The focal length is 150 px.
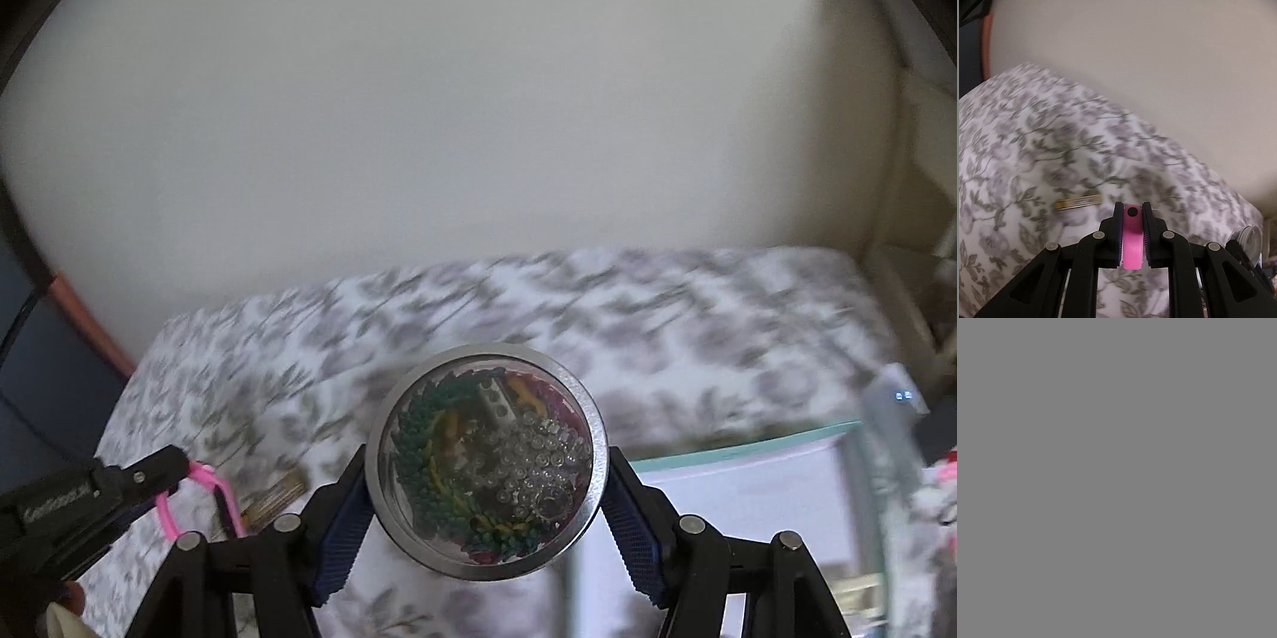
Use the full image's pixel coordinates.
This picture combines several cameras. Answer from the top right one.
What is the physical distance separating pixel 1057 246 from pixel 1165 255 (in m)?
0.053

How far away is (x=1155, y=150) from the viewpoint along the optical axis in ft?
1.269

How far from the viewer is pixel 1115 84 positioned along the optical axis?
435mm

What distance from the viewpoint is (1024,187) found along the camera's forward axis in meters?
0.241

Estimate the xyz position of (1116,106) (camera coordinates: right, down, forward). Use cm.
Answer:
(-0.7, -16.5, 44.9)

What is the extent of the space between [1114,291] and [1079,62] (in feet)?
2.083

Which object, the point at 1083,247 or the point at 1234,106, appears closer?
the point at 1083,247

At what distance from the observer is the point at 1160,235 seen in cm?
6.9

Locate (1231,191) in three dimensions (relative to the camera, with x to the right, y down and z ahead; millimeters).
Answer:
(378, 104, 390)

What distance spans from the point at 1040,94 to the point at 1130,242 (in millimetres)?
477

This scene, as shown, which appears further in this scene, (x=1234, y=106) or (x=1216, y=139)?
(x=1216, y=139)

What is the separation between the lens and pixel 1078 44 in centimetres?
39.7

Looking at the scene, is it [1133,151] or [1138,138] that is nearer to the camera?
[1133,151]

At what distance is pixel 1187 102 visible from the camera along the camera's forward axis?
360 mm

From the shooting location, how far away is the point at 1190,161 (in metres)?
0.402

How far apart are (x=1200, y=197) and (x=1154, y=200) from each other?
0.464 ft

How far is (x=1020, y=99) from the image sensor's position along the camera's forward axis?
36.6 centimetres

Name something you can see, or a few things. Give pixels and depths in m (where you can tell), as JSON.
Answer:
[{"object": "floral cover", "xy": [997, 171]}, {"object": "gold bar-shaped case", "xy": [1078, 201], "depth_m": 0.242}, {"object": "pink band", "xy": [1132, 241]}]
